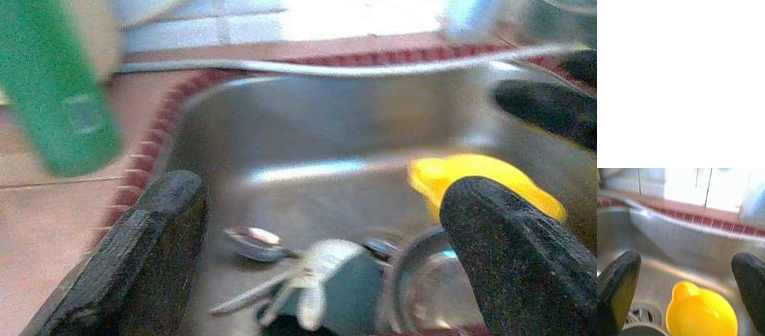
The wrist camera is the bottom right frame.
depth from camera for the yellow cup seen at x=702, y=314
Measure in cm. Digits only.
24.8
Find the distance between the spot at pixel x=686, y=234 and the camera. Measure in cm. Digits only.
28.6
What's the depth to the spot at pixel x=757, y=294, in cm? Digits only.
7.3
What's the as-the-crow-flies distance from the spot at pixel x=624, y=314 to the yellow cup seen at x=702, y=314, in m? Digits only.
0.205
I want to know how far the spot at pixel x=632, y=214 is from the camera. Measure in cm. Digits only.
31.9
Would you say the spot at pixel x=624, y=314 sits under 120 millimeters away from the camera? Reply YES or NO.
YES.
